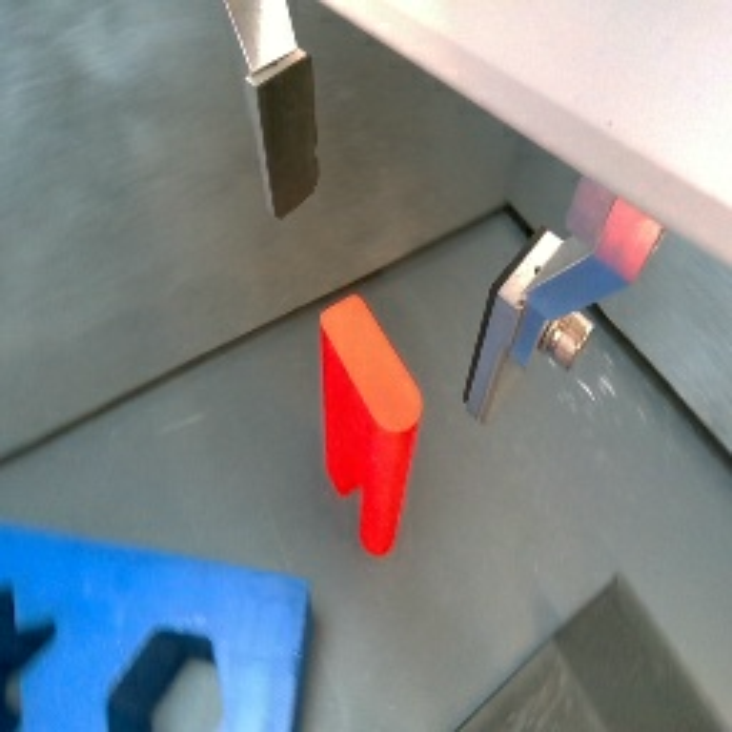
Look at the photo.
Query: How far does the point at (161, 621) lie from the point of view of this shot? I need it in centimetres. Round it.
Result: ~18 centimetres
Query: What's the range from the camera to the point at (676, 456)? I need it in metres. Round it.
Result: ~0.27 metres
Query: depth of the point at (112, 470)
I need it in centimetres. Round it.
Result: ~26 centimetres
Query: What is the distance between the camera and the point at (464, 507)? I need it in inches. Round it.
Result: ~10 inches
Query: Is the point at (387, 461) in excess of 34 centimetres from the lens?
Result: no
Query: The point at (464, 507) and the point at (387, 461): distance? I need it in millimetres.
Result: ~100 millimetres
